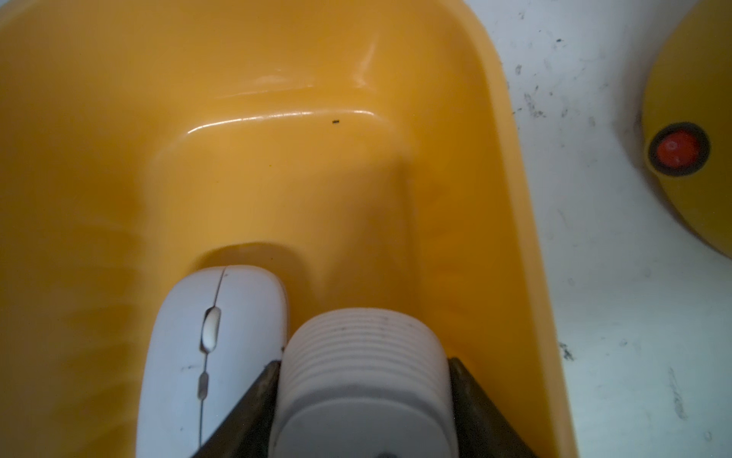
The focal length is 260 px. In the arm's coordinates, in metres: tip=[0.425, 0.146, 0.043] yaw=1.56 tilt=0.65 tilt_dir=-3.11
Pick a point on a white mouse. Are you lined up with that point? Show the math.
White mouse: at (248, 336)
Where the gripper would land, going straight down: (365, 372)
Error right in the image ≈ -0.048 m
Error up in the image ≈ 0.009 m
Image right, in the arm's axes = (cos(yaw), sin(yaw)) = (cos(1.56), sin(1.56)) = (0.011, 1.000)
Image up, in the arm's axes = (-sin(yaw), cos(yaw)) = (-1.000, 0.011)
Move = error right * image right + error up * image up = -0.048 * (0.011, 1.000) + 0.009 * (-1.000, 0.011) = (-0.010, -0.048) m
Goal = tip + move = (0.425, 0.146) + (-0.010, -0.048) = (0.415, 0.098) m
Length of the move = sqrt((-0.010)^2 + (-0.048)^2) = 0.049 m
Lined up (within 0.02 m)? 0.049 >= 0.02, so no
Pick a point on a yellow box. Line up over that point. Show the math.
Yellow box: at (277, 178)
Where the gripper would land, going straight down: (365, 372)
Error right in the image ≈ -0.047 m
Error up in the image ≈ 0.078 m
Image right, in the arm's axes = (cos(yaw), sin(yaw)) = (cos(1.56), sin(1.56)) = (0.011, 1.000)
Image up, in the arm's axes = (-sin(yaw), cos(yaw)) = (-1.000, 0.011)
Move = error right * image right + error up * image up = -0.047 * (0.011, 1.000) + 0.078 * (-1.000, 0.011) = (-0.079, -0.046) m
Goal = tip + move = (0.425, 0.146) + (-0.079, -0.046) = (0.346, 0.100) m
Length of the move = sqrt((-0.079)^2 + (-0.046)^2) = 0.091 m
Lined up to begin with (within 0.02 m)? 0.091 >= 0.02, so no
